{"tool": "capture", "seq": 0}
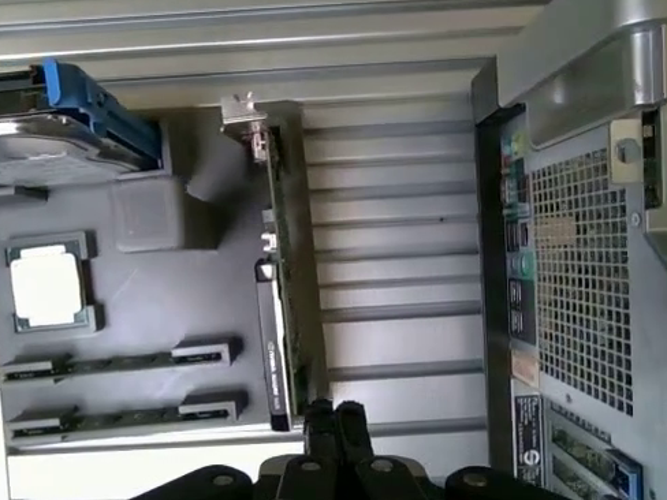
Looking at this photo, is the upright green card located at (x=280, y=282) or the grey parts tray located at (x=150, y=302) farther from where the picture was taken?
the grey parts tray
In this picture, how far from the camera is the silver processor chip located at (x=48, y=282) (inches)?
12.7 inches
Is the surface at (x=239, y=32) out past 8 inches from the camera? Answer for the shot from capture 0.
yes
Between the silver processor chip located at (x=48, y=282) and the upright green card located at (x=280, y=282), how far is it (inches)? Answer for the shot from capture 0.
6.3 inches
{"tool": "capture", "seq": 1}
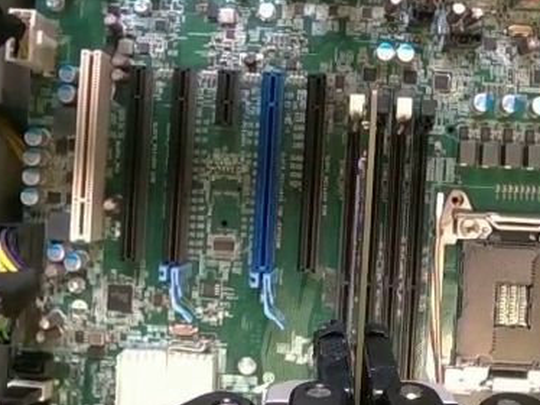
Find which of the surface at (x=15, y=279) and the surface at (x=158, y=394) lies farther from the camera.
the surface at (x=158, y=394)
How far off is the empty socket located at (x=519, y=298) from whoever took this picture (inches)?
10.1 inches
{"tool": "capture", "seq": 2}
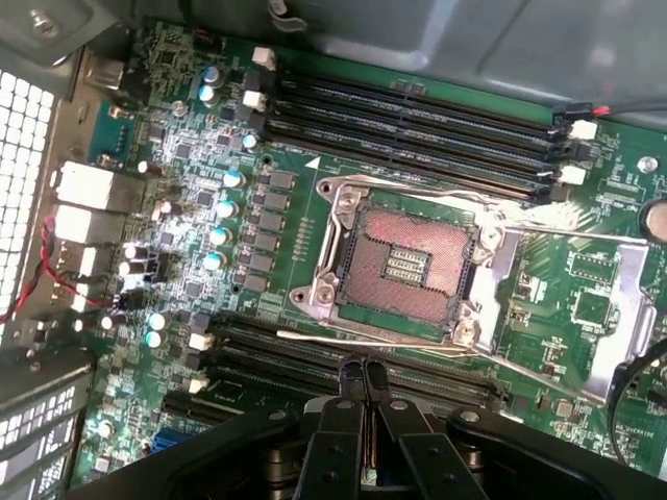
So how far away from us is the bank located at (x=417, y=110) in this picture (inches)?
7.7 inches
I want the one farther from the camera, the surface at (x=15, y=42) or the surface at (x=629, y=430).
the surface at (x=629, y=430)
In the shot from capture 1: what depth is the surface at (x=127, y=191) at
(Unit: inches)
10.2 inches
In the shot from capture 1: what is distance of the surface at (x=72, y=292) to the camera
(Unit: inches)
10.8 inches
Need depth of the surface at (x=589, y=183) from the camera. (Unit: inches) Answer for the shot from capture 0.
9.7 inches
